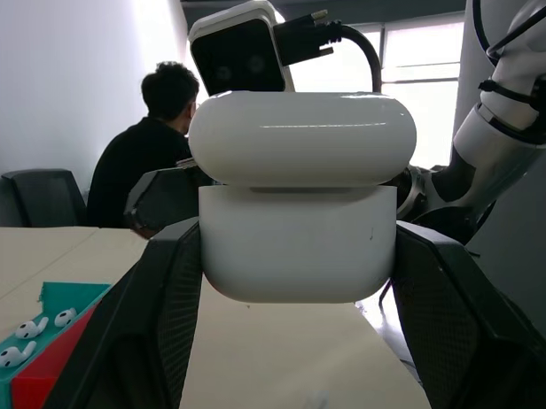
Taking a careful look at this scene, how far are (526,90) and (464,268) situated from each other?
0.873 ft

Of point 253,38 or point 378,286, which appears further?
point 253,38

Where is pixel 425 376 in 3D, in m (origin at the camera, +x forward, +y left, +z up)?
(0.074, -0.033, -0.037)

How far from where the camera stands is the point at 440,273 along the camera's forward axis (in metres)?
0.068

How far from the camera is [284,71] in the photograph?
0.185 metres

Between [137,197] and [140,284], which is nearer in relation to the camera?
[140,284]

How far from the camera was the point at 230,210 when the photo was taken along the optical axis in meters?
0.084

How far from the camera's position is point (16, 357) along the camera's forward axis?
24.2 cm

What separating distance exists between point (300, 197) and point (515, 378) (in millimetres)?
54

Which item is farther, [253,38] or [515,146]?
[515,146]

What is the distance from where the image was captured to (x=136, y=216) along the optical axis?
0.120 metres

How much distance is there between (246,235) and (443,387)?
0.052 metres

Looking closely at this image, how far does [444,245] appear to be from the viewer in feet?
0.243

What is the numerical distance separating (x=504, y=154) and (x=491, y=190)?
0.110ft

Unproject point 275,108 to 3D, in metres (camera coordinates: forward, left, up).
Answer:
(0.074, 0.000, 0.020)

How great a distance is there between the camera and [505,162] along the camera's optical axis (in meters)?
0.284

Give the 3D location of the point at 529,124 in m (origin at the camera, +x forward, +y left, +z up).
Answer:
(0.266, -0.197, 0.062)

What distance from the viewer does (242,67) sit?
18.0cm

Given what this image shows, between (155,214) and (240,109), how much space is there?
0.068m

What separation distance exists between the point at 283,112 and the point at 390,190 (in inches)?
1.31

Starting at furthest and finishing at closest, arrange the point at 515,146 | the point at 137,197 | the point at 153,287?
the point at 515,146 > the point at 137,197 > the point at 153,287

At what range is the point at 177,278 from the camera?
0.070m

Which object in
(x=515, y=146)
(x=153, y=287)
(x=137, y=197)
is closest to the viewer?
(x=153, y=287)
